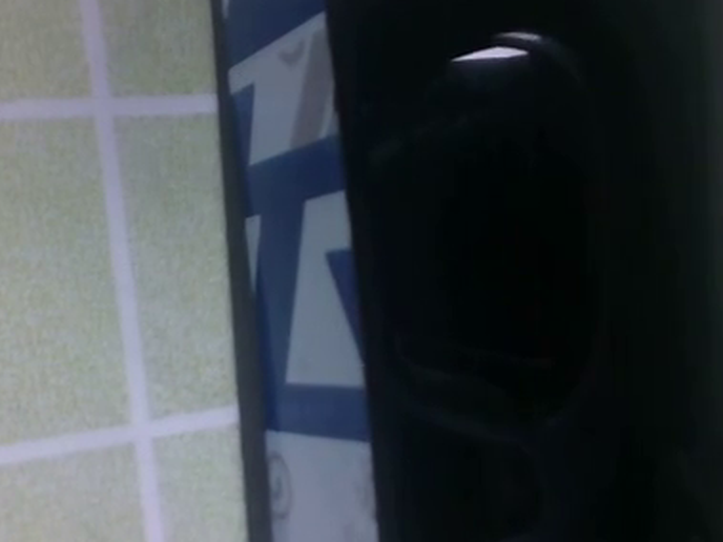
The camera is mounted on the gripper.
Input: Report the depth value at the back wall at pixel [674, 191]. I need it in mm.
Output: About 171 millimetres
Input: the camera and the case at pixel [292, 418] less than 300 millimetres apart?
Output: Yes
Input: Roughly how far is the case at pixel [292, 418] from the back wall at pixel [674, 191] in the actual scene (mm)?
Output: About 64 millimetres
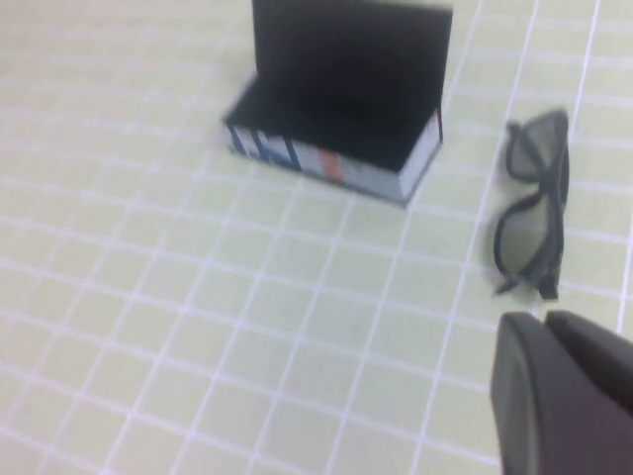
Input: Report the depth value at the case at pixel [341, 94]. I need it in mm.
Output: About 476 millimetres
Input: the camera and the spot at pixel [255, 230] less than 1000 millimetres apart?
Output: Yes
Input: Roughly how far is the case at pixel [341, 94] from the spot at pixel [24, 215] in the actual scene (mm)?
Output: About 313 millimetres
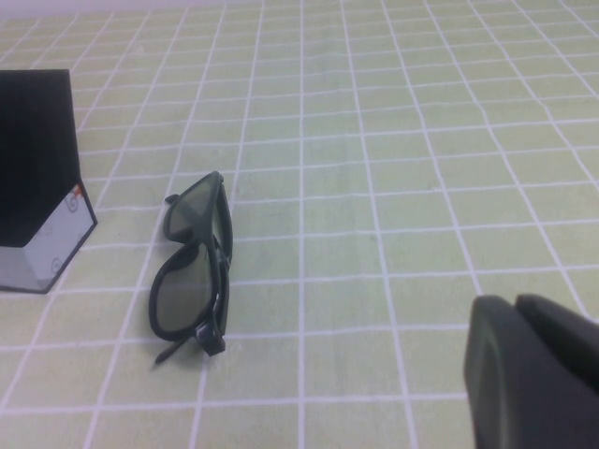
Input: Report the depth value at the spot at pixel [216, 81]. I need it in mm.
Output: About 565 millimetres
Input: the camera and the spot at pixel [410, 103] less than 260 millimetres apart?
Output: No
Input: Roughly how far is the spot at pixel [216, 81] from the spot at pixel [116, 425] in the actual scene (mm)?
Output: About 382 millimetres
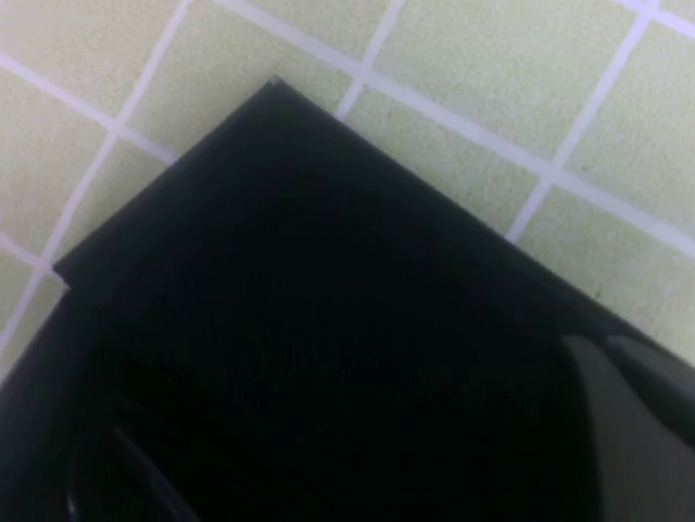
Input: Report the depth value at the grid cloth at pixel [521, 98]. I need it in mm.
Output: About 142 millimetres
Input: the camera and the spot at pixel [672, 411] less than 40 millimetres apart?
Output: No
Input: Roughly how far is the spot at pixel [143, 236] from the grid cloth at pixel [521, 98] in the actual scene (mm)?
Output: About 88 millimetres
